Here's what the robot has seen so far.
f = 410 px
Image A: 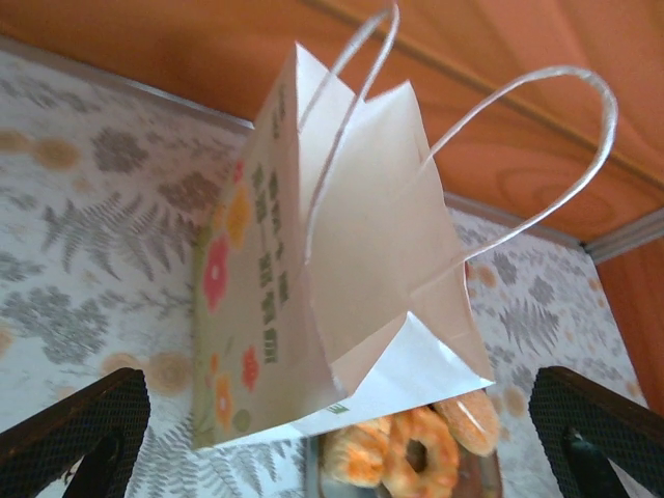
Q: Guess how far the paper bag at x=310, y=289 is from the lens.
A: 17 centimetres
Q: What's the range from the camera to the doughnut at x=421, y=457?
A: 45 centimetres
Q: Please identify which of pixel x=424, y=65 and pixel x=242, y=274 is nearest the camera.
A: Pixel x=242, y=274
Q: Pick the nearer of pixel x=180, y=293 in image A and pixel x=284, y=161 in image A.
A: Pixel x=284, y=161 in image A
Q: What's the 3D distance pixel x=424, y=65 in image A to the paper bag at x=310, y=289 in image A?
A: 45 centimetres
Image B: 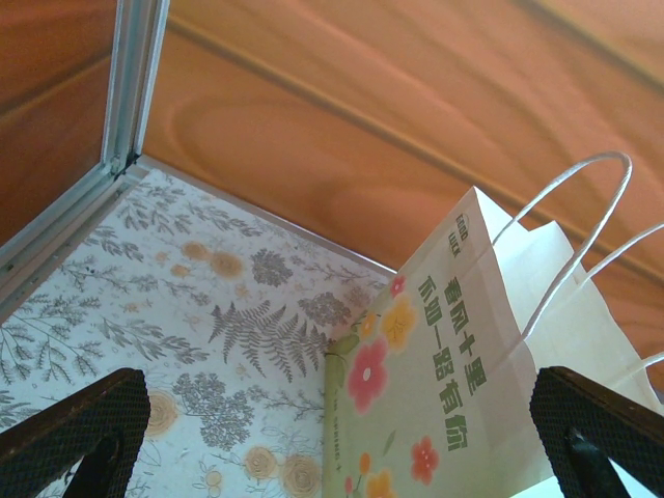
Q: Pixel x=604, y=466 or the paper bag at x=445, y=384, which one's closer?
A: Pixel x=604, y=466
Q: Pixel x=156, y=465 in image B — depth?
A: 33 centimetres
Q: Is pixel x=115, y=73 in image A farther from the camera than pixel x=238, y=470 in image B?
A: Yes
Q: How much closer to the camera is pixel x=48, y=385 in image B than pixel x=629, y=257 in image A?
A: 52 centimetres
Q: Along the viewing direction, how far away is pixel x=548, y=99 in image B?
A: 49 centimetres
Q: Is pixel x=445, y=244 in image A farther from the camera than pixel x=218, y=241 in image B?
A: No
